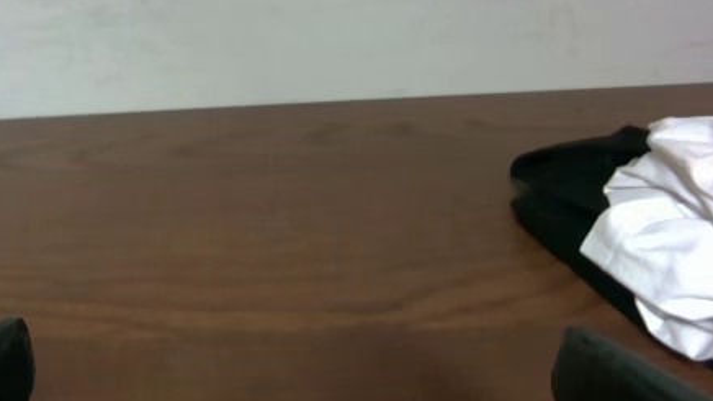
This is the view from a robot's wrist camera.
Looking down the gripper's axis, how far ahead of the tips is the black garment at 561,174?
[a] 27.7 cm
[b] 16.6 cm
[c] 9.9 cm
[a] 27.7 cm

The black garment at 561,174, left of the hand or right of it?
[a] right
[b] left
[a] right

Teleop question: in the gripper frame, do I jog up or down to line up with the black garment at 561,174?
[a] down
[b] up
[a] down

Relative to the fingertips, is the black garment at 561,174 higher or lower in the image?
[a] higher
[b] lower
[a] higher

